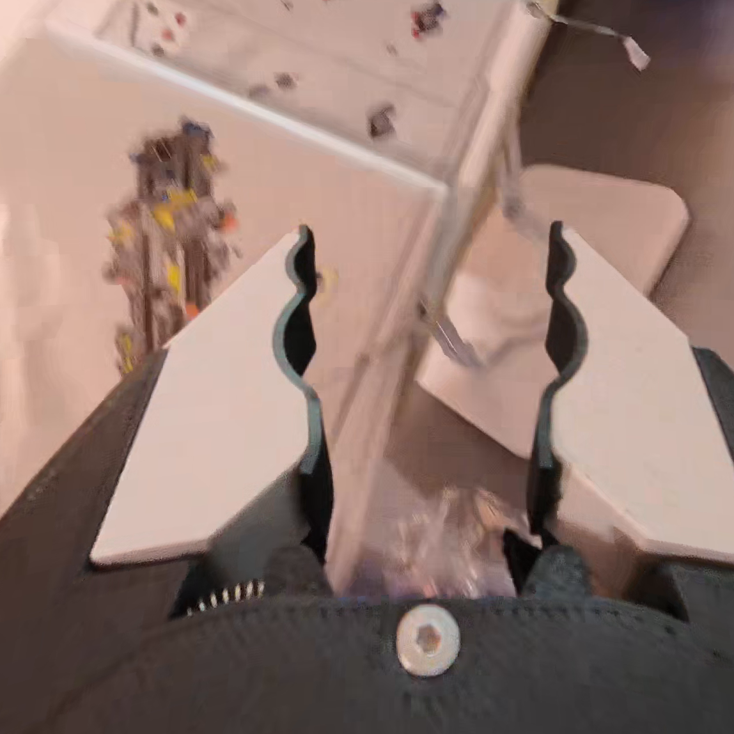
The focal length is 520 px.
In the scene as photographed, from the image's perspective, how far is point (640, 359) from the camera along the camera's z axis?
0.273 ft

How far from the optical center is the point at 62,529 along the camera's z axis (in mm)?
72

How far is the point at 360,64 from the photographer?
25.4 centimetres

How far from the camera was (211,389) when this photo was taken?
88mm

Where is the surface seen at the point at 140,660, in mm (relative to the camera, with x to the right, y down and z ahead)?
(-20, 26, 56)

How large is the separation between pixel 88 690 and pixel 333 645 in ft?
0.07

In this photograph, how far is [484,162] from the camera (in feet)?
0.78

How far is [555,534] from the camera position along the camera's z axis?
0.247 ft

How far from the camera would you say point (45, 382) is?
0.24m

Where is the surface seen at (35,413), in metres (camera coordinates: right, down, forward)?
(-0.135, 0.015, 0.243)

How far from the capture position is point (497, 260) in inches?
16.84

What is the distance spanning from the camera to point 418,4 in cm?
25.8

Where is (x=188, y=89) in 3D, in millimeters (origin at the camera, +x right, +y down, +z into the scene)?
(-78, -127, 227)
